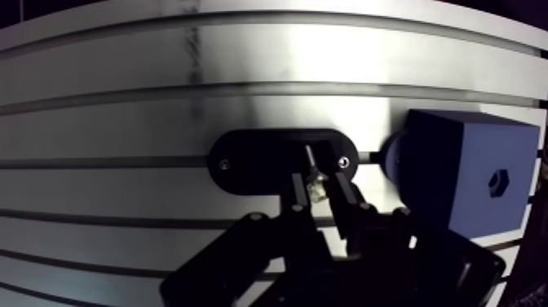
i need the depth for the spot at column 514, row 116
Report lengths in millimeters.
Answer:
215
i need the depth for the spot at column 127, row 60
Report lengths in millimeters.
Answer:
201
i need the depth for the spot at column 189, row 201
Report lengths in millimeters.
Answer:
228
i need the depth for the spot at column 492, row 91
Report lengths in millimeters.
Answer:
209
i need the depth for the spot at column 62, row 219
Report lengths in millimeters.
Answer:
237
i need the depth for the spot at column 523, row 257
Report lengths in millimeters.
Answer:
288
